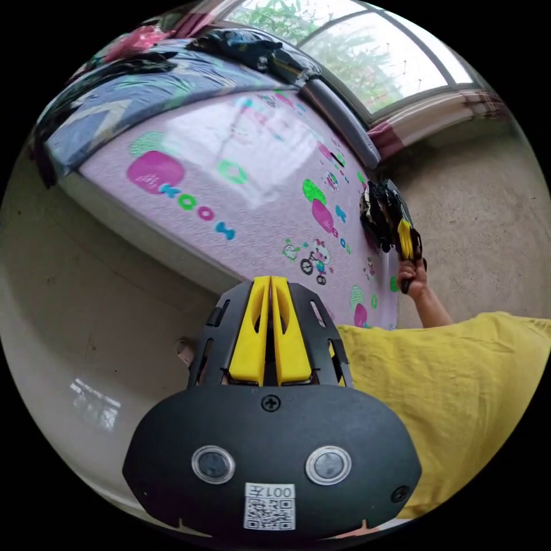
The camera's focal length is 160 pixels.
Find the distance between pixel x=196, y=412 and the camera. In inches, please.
1.6 in
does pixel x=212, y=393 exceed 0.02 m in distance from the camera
yes
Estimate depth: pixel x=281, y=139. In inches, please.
19.5 in
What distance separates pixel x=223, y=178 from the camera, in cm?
33.5 cm
